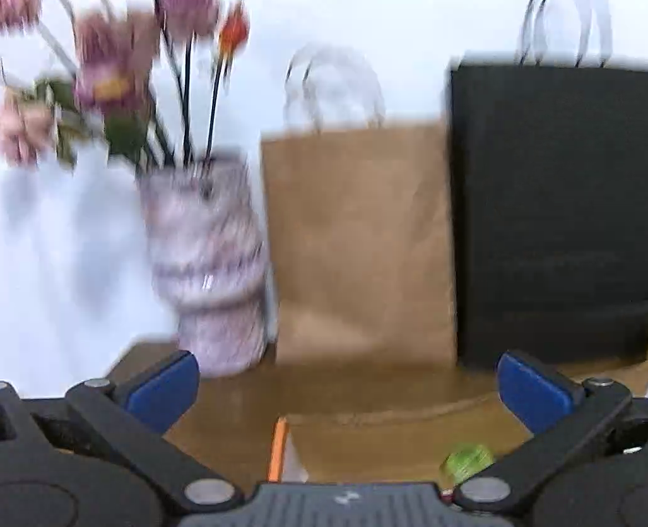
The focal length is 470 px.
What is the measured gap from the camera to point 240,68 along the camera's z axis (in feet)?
1.709

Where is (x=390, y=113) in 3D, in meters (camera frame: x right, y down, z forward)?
(0.075, -0.172, 0.519)

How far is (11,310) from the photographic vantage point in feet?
2.267

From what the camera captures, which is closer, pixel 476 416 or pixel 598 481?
pixel 598 481

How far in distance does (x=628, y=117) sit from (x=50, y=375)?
0.933 metres

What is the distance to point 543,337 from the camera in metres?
0.467

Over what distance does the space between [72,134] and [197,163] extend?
137mm

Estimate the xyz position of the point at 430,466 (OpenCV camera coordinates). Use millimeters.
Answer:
(84, 166, 352)

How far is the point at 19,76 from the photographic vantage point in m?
0.547

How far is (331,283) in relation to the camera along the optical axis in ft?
1.730

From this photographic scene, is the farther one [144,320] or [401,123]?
[144,320]

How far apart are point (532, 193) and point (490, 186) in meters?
0.044

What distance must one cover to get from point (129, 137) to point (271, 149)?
16.2 centimetres

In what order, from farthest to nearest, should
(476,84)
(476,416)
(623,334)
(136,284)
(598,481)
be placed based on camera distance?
(136,284) → (623,334) → (476,84) → (476,416) → (598,481)

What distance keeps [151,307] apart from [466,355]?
17.00 inches

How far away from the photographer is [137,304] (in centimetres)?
64.8

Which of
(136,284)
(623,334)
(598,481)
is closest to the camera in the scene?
(598,481)

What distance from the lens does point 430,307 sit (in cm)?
50.0

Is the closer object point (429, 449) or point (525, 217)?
point (429, 449)

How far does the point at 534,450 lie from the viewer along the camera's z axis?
6.9 cm

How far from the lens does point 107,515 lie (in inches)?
2.04

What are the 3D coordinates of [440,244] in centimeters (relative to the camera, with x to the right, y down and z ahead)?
(12.3, -2.0, 48.7)

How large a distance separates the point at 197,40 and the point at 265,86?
0.179m
